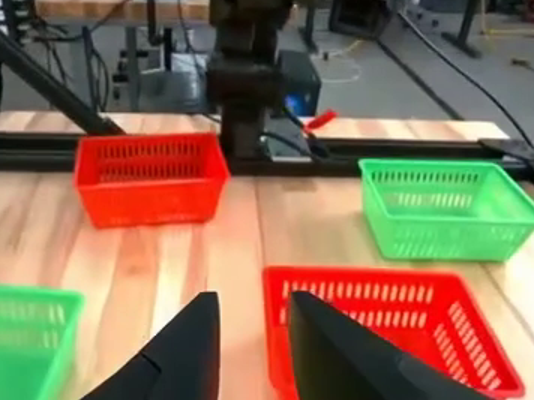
Is the target, the red basket at x=401, y=321, left or right of where the fingers are? -> right
How far is the red basket at x=401, y=321 in front of your fingers, counting only the direction they point, in mm? A rough figure will do. -> 249
